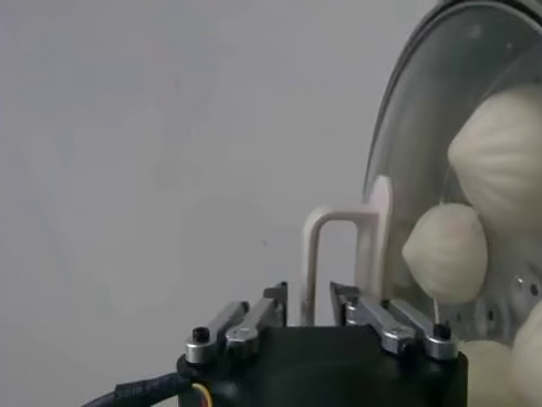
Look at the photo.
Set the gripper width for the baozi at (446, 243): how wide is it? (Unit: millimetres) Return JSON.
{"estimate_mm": 60}
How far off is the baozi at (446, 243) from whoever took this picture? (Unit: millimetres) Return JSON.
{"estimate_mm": 261}
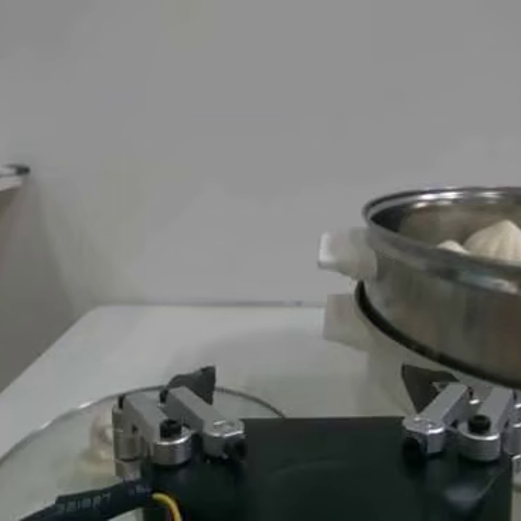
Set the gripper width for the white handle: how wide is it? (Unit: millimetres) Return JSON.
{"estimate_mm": 43}
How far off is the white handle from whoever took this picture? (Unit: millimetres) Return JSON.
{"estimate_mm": 351}
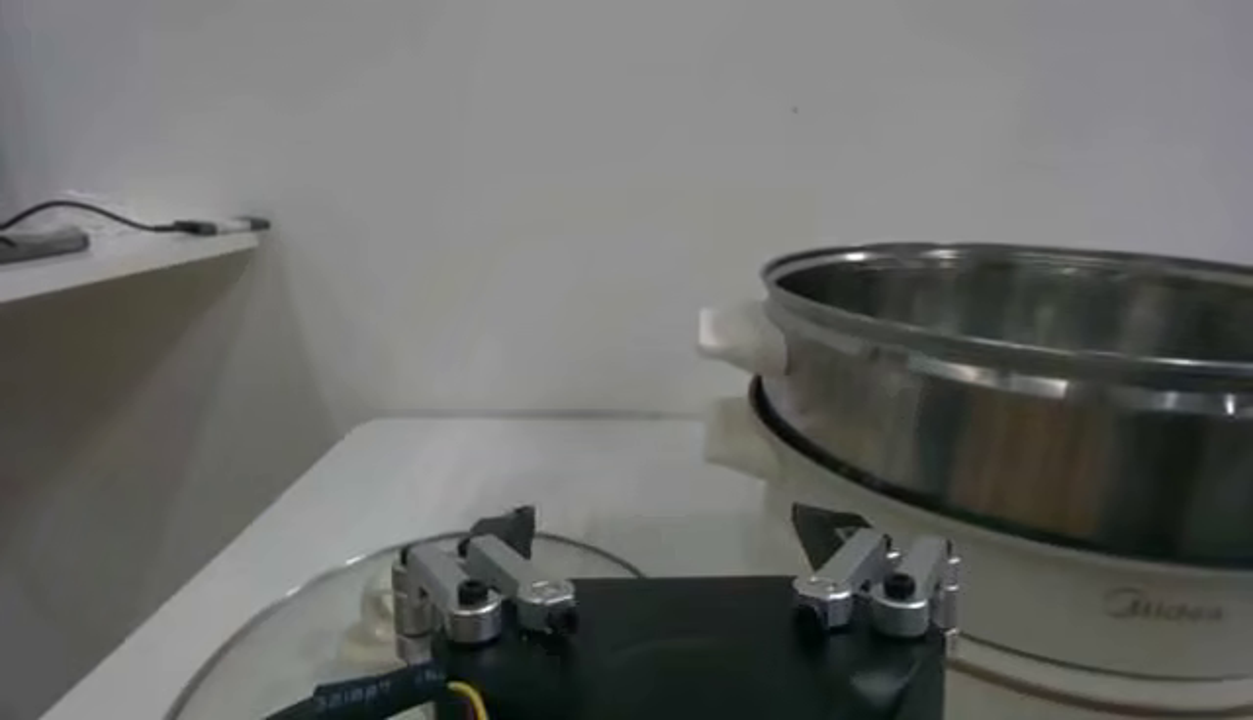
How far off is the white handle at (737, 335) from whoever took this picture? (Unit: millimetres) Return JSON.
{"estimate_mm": 332}
